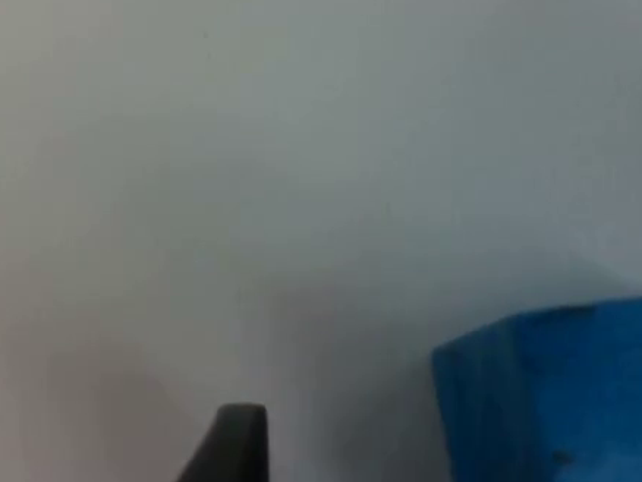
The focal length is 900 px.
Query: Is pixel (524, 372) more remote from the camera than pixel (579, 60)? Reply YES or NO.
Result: NO
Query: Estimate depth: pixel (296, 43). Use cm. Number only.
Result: 16.3
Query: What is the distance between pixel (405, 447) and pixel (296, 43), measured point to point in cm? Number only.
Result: 7.3
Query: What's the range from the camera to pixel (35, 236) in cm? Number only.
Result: 15.3
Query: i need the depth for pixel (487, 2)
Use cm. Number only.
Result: 16.7
